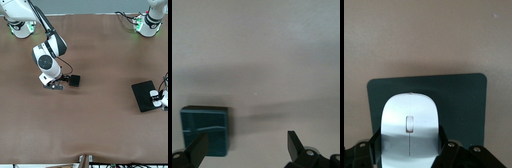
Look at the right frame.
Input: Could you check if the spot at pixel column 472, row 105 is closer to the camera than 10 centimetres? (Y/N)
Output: N
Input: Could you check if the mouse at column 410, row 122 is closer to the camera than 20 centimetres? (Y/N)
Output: Y
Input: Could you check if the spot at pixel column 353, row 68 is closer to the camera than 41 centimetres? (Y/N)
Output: Y
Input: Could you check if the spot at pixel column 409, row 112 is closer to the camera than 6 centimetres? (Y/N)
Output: N
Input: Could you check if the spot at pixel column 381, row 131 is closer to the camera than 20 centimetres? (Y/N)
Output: Y
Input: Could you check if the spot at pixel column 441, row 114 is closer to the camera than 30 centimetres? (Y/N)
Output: Y
